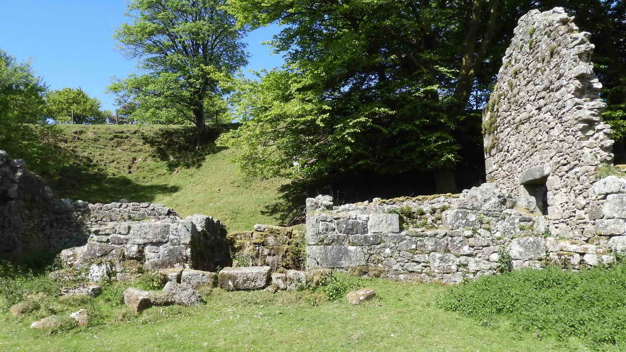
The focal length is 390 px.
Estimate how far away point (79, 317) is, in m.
6.061
